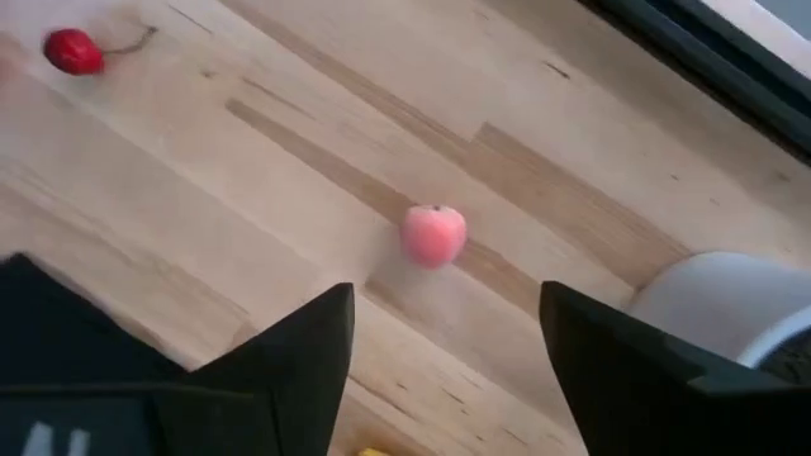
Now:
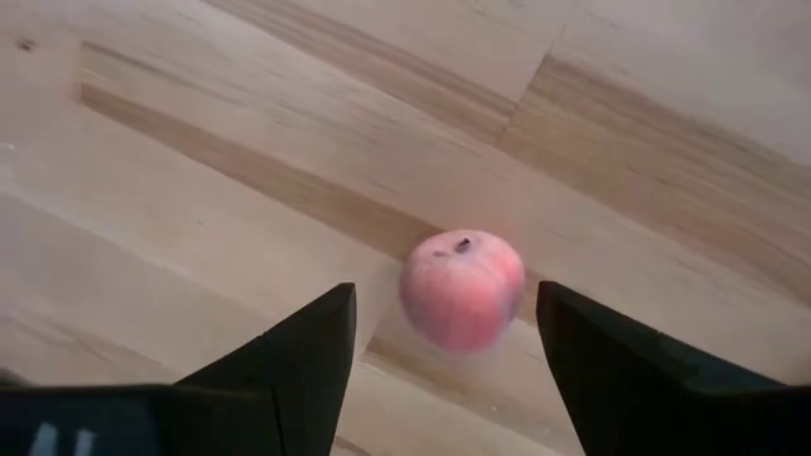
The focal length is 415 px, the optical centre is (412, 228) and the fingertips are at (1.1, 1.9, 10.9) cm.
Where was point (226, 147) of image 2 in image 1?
[308, 146]
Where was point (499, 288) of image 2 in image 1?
[454, 231]
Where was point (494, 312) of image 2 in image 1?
[448, 244]
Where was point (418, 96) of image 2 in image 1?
[420, 133]
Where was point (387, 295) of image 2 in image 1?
[384, 246]
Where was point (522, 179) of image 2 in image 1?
[470, 183]
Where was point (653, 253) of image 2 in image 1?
[535, 232]
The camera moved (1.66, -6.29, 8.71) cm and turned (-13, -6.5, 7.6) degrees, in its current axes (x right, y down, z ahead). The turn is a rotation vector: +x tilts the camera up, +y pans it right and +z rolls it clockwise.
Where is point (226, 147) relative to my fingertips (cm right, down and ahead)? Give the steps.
In image 1: (308, 146)
Lens distortion: small
Corrected for the turn = (308, 146) rotated by (13, 6.5, -7.6) degrees = (335, 58)
Shift in x = 335 - 226 = 109 px
Pixels from centre = 335 - 412 = -77 px
Depth = (focal length * move right - pixels from centre * move ahead) / shift = (415 * 1.66 - (-77) * 8.71) / 109 = (688.9 - (-670.67)) / 109 = 1359.57 / 109 = 12.5 cm
Right of the camera = (x - centre x) * depth / focal length = (226 - 412) * 12.5 / 415 = -5.6 cm
Down from the camera = (y - centre y) * depth / focal length = (147 - 228) * 12.5 / 415 = -2.4 cm
Offset = (right, down, depth) - fingertips = (-5.6, -2.4, 12.5) - (1.1, 1.9, 10.9) = (-6.7, -4.3, 1.6) cm
Between the fingers? no
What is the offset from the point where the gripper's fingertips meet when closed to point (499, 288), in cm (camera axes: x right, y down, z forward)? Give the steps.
In image 1: (454, 231)
Lens distortion: small
Corrected for the turn = (454, 231) rotated by (13, 6.5, -7.6) degrees = (498, 126)
Shift in y = 126 - 288 = -162 px
Pixels from centre = 126 - 228 = -102 px
Depth = (focal length * move down - pixels from centre * move ahead) / shift = (415 * (-6.29) - (-102) * 8.71) / (-162) = (-2610.35 - (-888.42)) / (-162) = -1721.93 / (-162) = 10.6 cm
Right of the camera = (x - centre x) * depth / focal length = (499 - 412) * 10.6 / 415 = 2.2 cm
Down from the camera = (y - centre y) * depth / focal length = (288 - 228) * 10.6 / 415 = 1.5 cm
Offset = (right, down, depth) - fingertips = (2.2, 1.5, 10.6) - (1.1, 1.9, 10.9) = (1.1, -0.4, -0.3) cm
Between the fingers? yes
